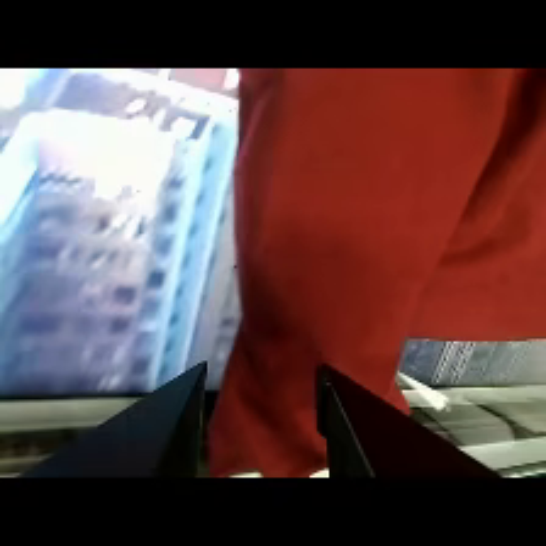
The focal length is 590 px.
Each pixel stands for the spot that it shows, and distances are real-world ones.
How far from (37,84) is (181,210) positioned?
6.4 cm

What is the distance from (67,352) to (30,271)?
0.122ft

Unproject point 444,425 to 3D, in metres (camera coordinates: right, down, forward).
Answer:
(0.126, 0.095, 0.389)

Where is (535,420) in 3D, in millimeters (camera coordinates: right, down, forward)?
(214, 105, 446)

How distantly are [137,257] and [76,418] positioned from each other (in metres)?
0.071

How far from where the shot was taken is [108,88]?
17.8cm

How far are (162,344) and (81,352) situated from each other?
3.2 centimetres

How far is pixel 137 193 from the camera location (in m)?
0.199

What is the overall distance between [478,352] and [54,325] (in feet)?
0.873

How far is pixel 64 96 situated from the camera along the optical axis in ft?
0.568

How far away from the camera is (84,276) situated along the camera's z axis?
0.205 metres

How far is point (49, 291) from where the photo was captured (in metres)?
0.201

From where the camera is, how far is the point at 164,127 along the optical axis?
0.193 meters

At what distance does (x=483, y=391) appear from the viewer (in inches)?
15.46

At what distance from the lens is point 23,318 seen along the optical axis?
20.1 cm

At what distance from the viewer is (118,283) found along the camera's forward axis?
212mm

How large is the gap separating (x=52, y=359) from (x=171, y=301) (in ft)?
0.160

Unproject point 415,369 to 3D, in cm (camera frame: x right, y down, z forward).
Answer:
(9.4, 5.1, 34.1)
